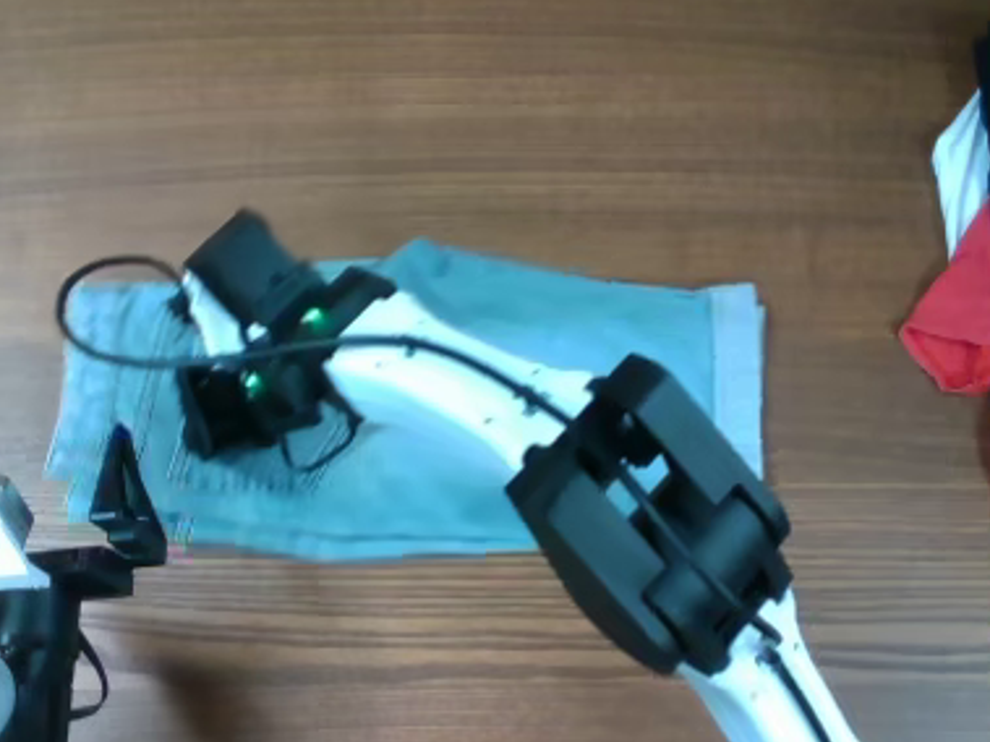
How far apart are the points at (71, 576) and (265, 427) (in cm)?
18.7
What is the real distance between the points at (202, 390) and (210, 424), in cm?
2.5
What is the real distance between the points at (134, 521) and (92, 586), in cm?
5.3
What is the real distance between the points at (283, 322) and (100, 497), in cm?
15.3
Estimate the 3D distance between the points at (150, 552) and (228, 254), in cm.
18.8
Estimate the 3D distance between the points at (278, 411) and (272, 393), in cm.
1.8
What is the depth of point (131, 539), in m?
0.70
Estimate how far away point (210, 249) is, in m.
0.73
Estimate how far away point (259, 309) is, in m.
0.74
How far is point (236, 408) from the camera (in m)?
0.82
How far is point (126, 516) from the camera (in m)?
0.69
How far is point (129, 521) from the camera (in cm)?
68.9
